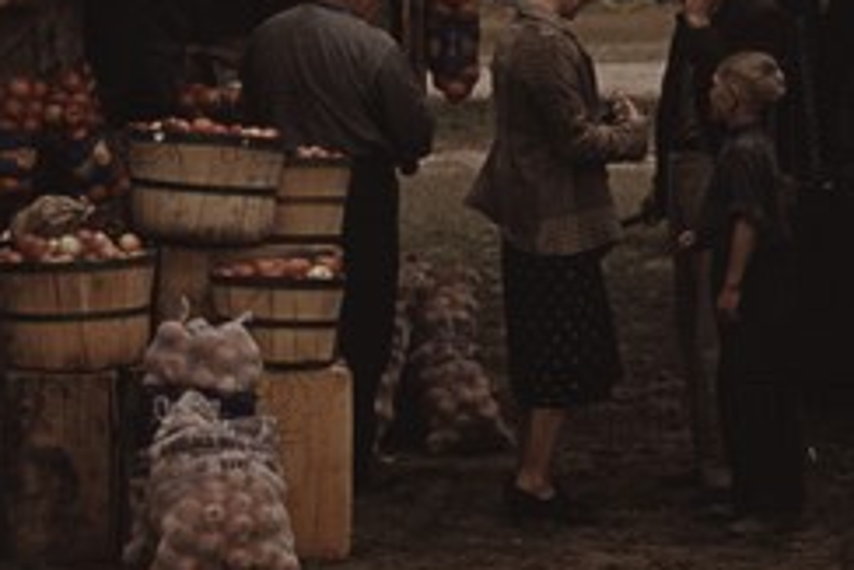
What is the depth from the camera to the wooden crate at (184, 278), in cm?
941.4
